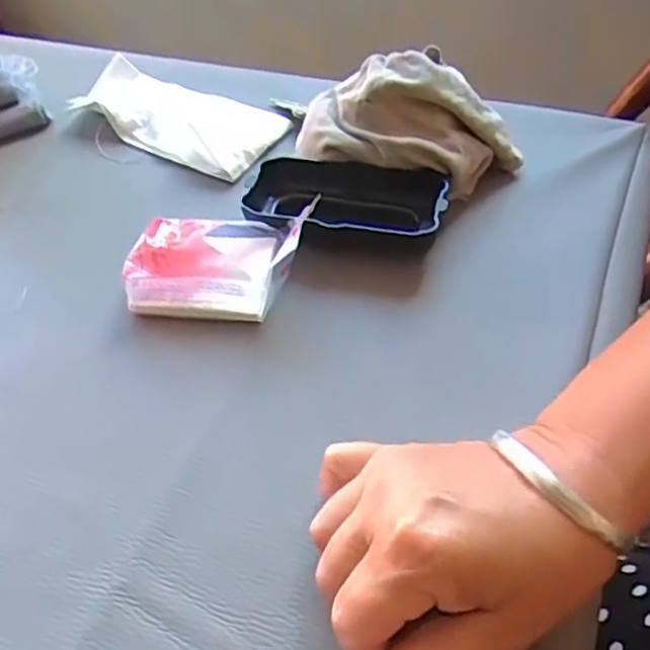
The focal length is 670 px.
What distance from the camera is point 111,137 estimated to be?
46.8 cm

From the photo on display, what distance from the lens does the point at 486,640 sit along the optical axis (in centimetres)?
21.5

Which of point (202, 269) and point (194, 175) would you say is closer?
point (202, 269)

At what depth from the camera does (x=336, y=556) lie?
0.766ft

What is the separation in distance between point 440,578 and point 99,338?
23.1 centimetres

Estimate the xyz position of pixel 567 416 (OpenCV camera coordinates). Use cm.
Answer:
(8.9, 3.4, 24.7)

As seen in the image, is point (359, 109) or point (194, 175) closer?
point (359, 109)

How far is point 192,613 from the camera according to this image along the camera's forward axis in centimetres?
26.6

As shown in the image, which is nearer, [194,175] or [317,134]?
[317,134]

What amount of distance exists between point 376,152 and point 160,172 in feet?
0.498

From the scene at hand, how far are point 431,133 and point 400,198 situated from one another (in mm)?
40

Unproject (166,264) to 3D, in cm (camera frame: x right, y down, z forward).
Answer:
(-8.3, -3.1, 35.2)

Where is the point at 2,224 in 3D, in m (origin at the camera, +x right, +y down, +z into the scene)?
(-0.205, -0.064, 0.429)

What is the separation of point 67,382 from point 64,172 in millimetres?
180

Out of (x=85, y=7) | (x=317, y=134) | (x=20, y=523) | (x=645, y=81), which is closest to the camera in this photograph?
(x=20, y=523)

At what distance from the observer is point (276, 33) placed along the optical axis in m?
1.569

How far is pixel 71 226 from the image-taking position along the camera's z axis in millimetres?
422

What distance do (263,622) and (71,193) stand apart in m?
0.307

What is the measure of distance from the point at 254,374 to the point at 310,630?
12.7 cm

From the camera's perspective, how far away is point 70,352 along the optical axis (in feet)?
1.166

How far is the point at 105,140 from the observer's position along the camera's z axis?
0.468 m

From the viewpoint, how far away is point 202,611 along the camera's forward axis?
26.6 cm

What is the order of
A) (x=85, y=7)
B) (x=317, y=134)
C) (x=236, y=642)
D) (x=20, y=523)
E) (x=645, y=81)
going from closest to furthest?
(x=236, y=642), (x=20, y=523), (x=317, y=134), (x=645, y=81), (x=85, y=7)
